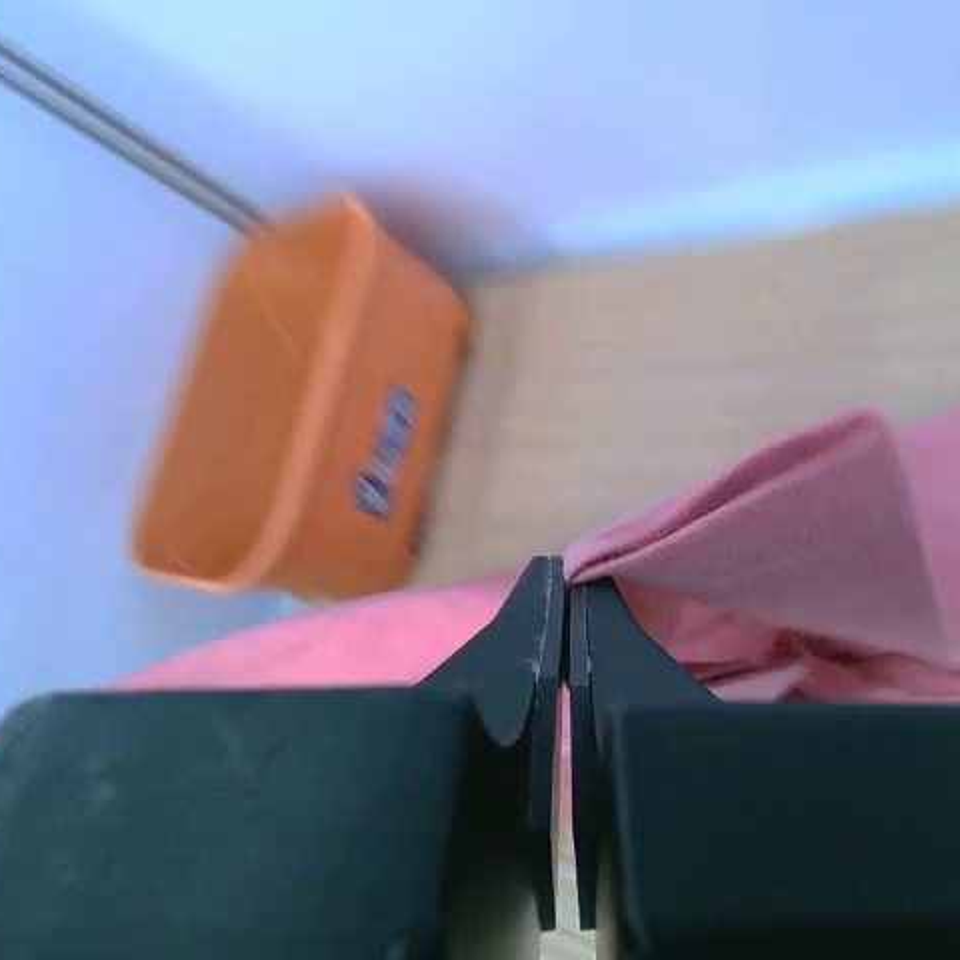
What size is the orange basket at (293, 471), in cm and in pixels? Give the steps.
True size ≈ 35.7 cm
Edges: (263, 587), (357, 204)
Size in the image = sqrt((357 - 263)^2 + (587 - 204)^2) = 394 px
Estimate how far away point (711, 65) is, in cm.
54.8
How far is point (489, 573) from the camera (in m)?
0.728
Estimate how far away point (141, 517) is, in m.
0.783
